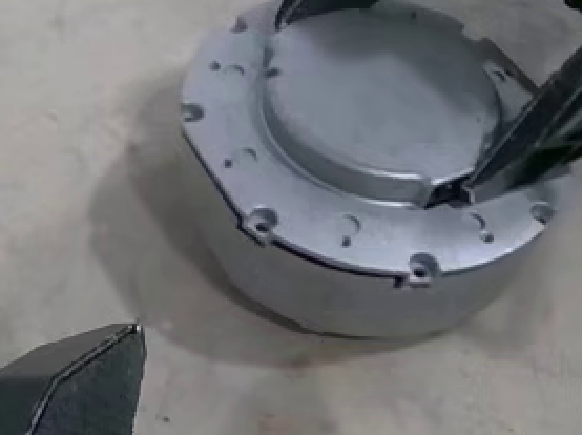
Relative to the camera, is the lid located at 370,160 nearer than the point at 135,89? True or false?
True.
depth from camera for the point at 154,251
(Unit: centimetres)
Roughly 20.5 centimetres.
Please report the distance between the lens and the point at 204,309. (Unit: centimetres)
19.6 centimetres, roughly.
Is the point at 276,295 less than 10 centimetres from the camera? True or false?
False.
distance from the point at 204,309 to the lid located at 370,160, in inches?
Roughly 2.1 inches.
